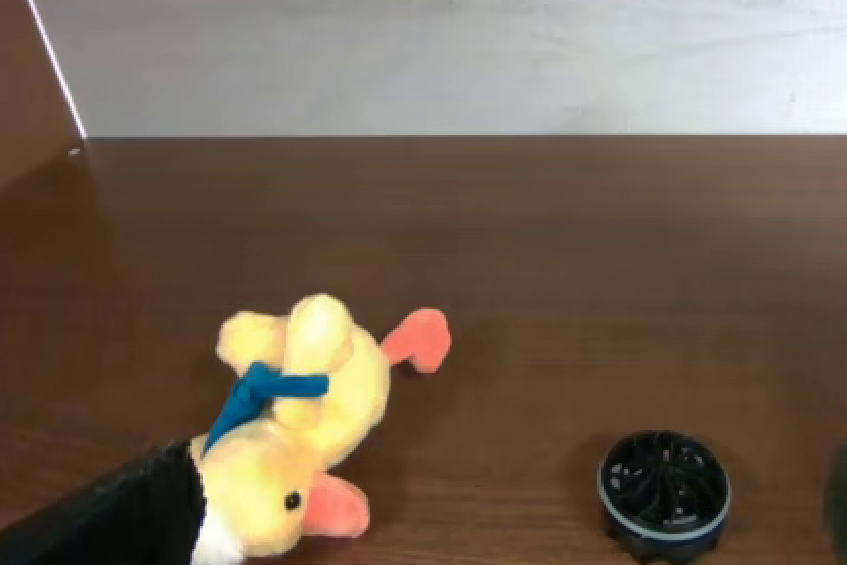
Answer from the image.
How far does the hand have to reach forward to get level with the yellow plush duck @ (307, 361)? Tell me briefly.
About 16 cm, forward only.
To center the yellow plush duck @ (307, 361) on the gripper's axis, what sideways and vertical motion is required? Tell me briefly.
You'd move 9 cm to the left and 9 cm down.
